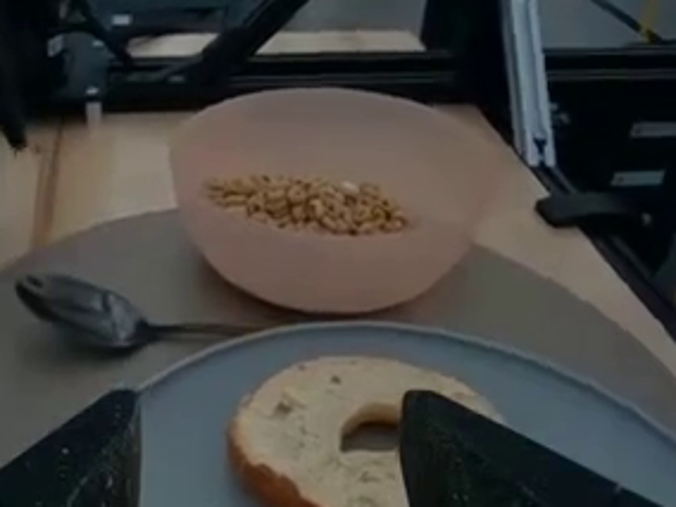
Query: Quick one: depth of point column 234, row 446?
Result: 11.7 in
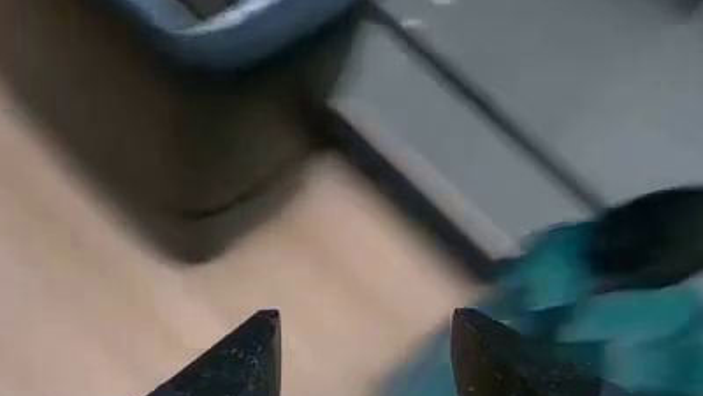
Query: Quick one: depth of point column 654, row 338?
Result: 8.1 in
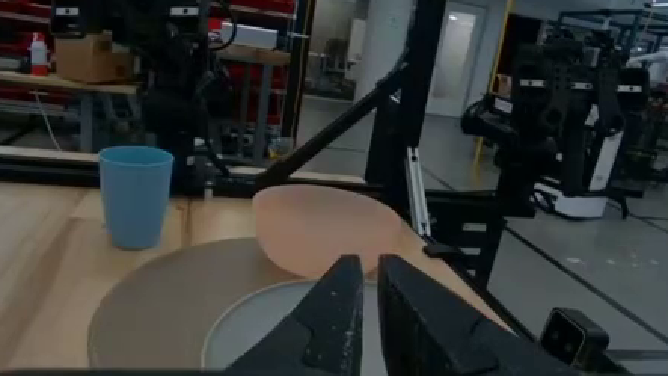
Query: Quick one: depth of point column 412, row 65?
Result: 29.5 in
